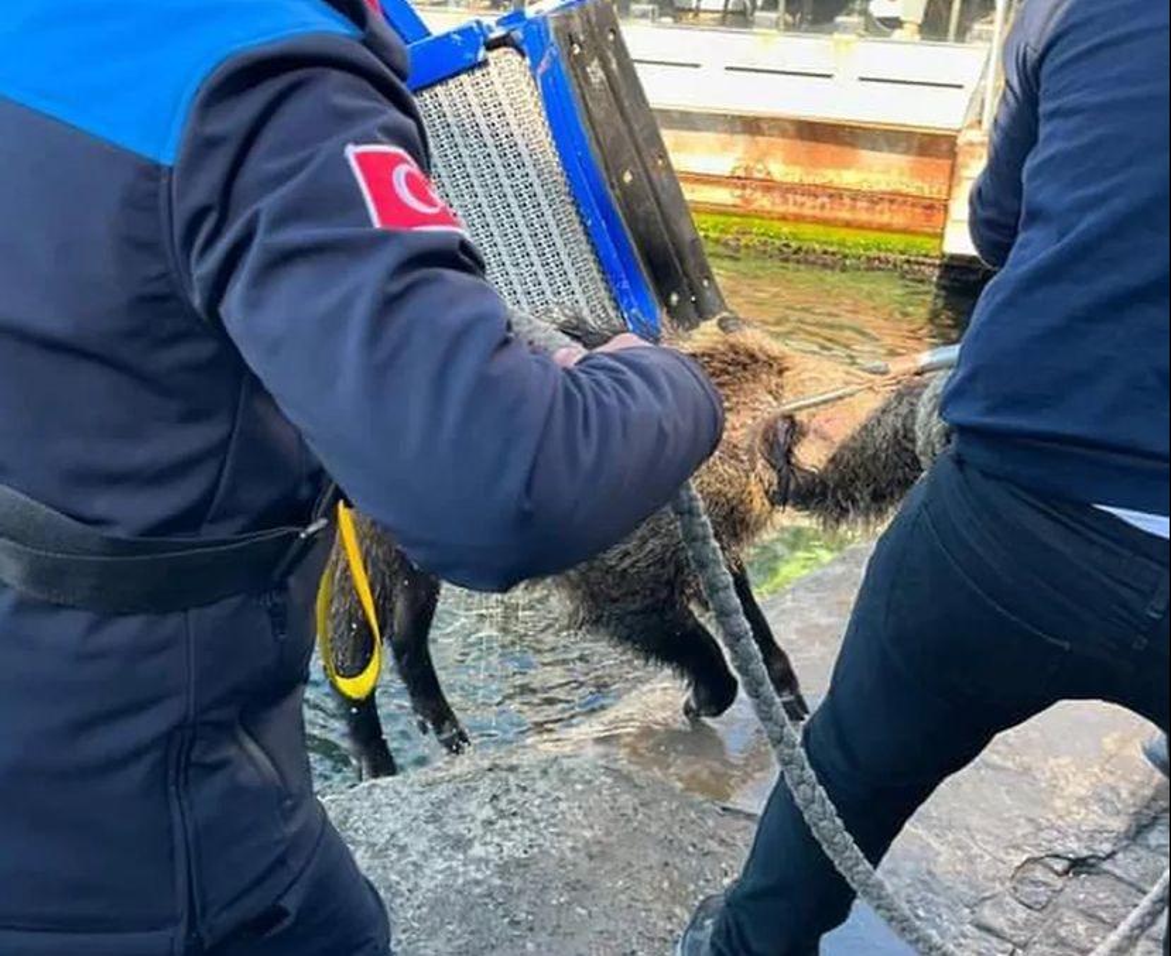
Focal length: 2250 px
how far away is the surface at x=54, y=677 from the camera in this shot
roughly 1.93m
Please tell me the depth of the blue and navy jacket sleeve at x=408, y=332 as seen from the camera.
roughly 1.80m
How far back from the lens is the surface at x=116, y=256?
roughly 1.84m
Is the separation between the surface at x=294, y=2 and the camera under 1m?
no
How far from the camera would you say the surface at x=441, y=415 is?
roughly 1.81m
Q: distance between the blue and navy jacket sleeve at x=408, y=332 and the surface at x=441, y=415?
roughly 0.07m
